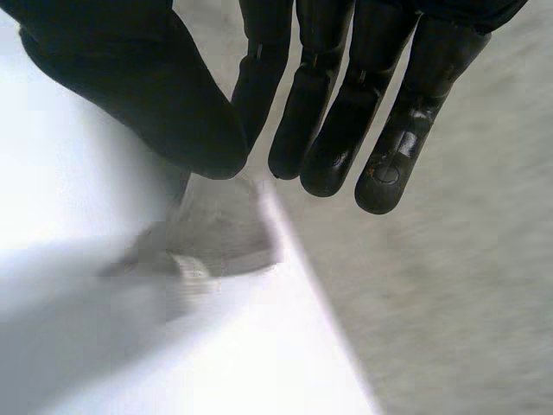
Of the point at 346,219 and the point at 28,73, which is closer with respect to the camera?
the point at 28,73

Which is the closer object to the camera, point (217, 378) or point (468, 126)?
point (217, 378)

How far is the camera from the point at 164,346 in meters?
0.300

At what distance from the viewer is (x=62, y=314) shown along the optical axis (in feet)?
0.794

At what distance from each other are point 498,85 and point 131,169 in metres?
0.517

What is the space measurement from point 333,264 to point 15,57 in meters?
0.500

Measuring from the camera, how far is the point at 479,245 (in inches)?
19.76

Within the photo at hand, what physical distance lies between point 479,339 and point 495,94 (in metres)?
0.361

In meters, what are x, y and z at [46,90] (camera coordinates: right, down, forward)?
(-0.223, -0.112, 0.331)

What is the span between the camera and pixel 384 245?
0.553 m

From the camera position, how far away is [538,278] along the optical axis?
1.552ft

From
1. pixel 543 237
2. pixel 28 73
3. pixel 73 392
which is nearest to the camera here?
pixel 73 392

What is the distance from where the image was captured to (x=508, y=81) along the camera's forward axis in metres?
0.487

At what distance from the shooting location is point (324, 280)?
580mm

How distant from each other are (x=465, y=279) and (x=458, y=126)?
0.231m

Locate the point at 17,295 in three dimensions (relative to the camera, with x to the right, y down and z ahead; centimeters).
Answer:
(-17.4, 6.2, 23.0)

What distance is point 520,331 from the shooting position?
0.482 metres

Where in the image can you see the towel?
[217,228]
